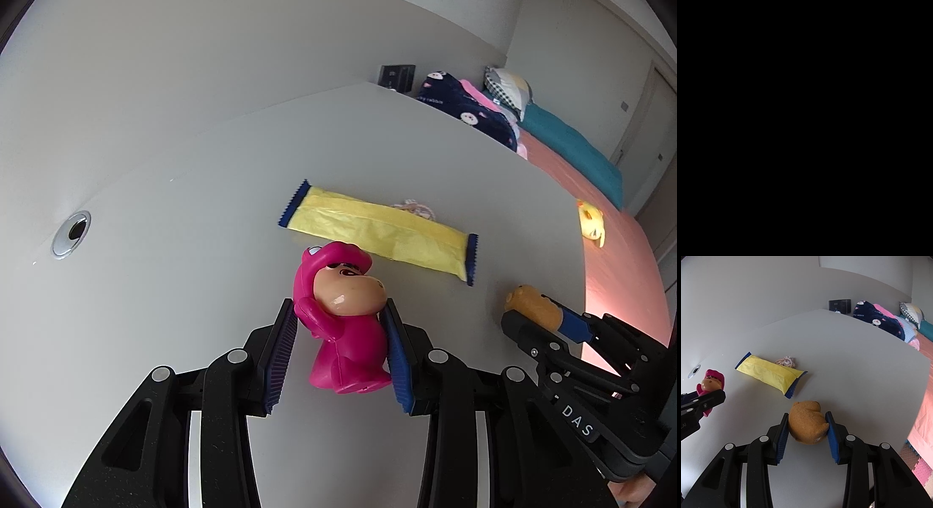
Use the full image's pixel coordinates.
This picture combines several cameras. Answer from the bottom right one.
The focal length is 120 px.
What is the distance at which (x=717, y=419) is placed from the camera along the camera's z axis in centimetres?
14.8

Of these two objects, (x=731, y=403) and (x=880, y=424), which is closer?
(x=880, y=424)

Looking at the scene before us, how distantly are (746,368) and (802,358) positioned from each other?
109 millimetres

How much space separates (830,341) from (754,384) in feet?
0.616

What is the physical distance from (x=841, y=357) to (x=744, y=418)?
0.197 meters

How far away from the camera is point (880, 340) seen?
0.859ft

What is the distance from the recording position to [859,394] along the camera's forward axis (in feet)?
0.524

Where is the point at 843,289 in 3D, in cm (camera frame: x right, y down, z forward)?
(18.9, -48.8, 46.6)

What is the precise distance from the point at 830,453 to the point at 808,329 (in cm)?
30.7

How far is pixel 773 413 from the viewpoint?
0.153 m

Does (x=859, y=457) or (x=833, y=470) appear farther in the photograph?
(x=833, y=470)

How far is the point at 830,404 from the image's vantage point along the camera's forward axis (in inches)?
6.07

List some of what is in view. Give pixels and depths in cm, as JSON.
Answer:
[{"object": "small crumpled paper", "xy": [787, 361], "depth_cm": 20.2}, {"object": "orange plush toy", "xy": [807, 422], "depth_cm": 9.7}, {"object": "wall socket", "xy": [839, 306], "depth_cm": 51.8}, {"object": "dark blanket", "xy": [877, 318], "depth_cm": 44.3}]

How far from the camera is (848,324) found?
0.335 metres

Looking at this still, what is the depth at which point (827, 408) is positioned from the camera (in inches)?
5.97

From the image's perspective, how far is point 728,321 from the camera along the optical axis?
297 millimetres

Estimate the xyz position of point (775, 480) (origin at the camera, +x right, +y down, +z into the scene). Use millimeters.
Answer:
(-35, 108, 93)
